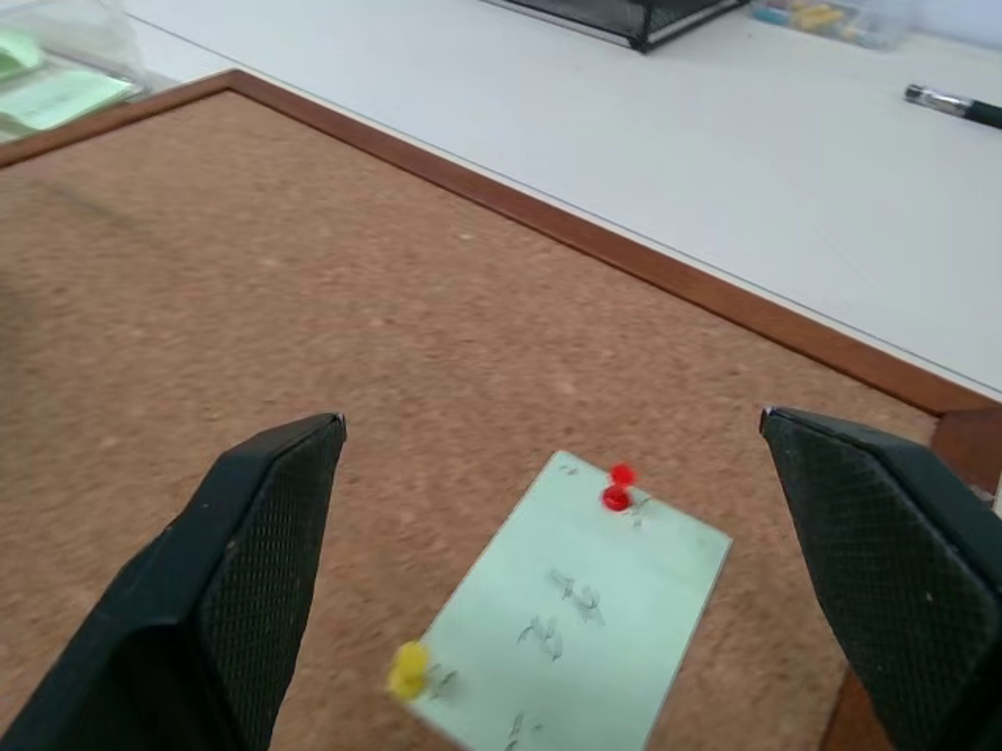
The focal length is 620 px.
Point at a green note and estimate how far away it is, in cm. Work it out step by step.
Pixel: (573, 620)
Edge pixels: (475, 563), (668, 690)
Size in pixels = √((668 - 475)² + (690 - 563)²) = 231 px
Actual size ≈ 5.0 cm
Distance from the camera = focal length · actual size / size in pixels = 620 · 5.0 / 231 = 13.4 cm
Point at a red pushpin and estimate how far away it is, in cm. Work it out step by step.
Pixel: (620, 487)
Edge pixels: (616, 511), (620, 465)
Size in pixels = √((620 - 616)² + (511 - 465)²) = 46 px
Actual size ≈ 1.3 cm
Distance from the camera = focal length · actual size / size in pixels = 620 · 1.3 / 46 = 17.5 cm
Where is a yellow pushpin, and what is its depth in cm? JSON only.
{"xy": [407, 670], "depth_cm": 12.0}
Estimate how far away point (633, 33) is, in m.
0.42
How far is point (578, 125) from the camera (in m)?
0.33
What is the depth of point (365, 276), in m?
0.22
